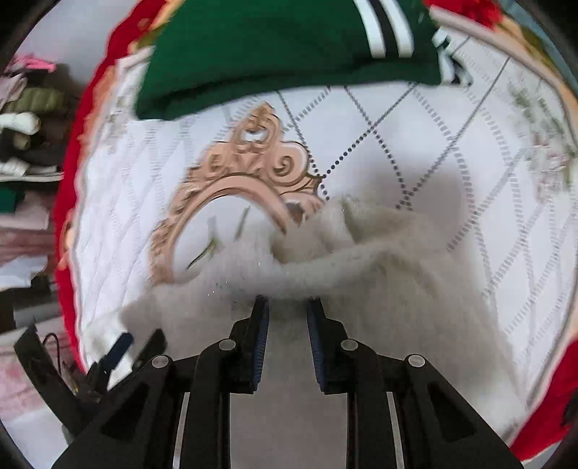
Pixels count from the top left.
### What's the camera's distance to the point at [431, 184]? Tell me briefly.
14.3 centimetres, roughly.

### What's the camera's distance to the point at [318, 106]? Tell me briefly.
16.4 centimetres, roughly.

### What's the camera's distance to the point at [450, 131]? Tell me briefly.
13.6 centimetres, roughly.

### What's the camera's distance to the point at [405, 162]? Tell me briefly.
14.7 centimetres, roughly.

### What's the camera's distance to the point at [321, 146]? Tell me briefly.
16.7 centimetres, roughly.

### What's the camera's distance to the point at [382, 120]? Tell me briefly.
15.0 centimetres, roughly.

